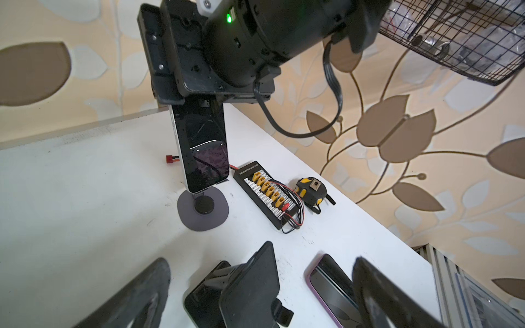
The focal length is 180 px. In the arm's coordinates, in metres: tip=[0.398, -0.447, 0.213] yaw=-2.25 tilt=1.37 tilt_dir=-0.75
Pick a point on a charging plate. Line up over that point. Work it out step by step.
Charging plate: at (267, 193)
Spot straight below the gripper: (226, 311)
Offset right in the picture ≈ 0.075 m
Offset up in the picture ≈ 0.210 m
Picture right, in the arm's axes = (cos(yaw), sin(yaw)) = (cos(-2.25), sin(-2.25)) = (-0.628, -0.778)
Picture up, in the arm's axes = (-sin(yaw), cos(yaw)) = (0.778, -0.628)
Move = offset right · picture right + offset up · picture up = 0.075 · (-0.628, -0.778) + 0.210 · (0.778, -0.628) = (0.116, -0.190) m
Goal = tip + move = (0.398, -0.447) + (0.116, -0.190) = (0.514, -0.637) m
Distance to move = √(0.116² + (-0.190)²) = 0.223 m
Lined up before the move (within 0.02 m)? 0.223 ≥ 0.02, so no
